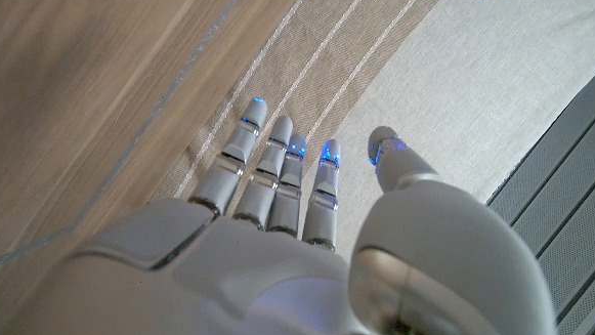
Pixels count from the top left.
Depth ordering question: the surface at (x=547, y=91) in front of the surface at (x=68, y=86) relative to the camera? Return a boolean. false
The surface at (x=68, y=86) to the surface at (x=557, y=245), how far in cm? 210.6 centimetres
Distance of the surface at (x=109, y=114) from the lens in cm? 26.4 centimetres
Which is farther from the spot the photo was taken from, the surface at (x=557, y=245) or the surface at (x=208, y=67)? the surface at (x=557, y=245)
